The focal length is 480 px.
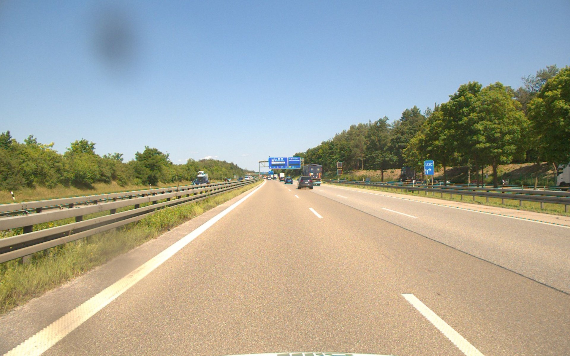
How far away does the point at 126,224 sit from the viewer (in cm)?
1220

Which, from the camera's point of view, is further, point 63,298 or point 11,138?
point 11,138

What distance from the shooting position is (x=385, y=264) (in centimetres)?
836

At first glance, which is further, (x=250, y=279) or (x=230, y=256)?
(x=230, y=256)

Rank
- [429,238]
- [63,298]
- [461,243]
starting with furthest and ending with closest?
[429,238], [461,243], [63,298]

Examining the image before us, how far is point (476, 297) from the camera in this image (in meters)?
6.09

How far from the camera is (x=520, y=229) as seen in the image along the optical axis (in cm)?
1416

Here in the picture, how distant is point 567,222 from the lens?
16763 millimetres

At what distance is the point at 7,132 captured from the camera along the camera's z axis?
60085 millimetres

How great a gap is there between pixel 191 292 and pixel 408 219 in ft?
40.9

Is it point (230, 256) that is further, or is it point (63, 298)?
point (230, 256)

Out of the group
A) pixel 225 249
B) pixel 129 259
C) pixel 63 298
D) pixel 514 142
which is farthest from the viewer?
pixel 514 142

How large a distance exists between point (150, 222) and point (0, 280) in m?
6.88

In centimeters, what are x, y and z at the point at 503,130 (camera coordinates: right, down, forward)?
(2155, -426, 4820)

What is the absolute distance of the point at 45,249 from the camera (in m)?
7.52

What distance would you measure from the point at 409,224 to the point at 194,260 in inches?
345

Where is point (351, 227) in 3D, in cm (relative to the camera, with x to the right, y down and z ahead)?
(189, 151, 1457)

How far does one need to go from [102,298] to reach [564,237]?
1143cm

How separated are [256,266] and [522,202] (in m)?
21.9

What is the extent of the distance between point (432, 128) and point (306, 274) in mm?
57315

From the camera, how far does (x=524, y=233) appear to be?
43.2ft

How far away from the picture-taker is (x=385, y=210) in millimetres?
21893

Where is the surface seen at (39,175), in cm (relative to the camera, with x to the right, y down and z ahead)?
(-3372, 9, 6449)
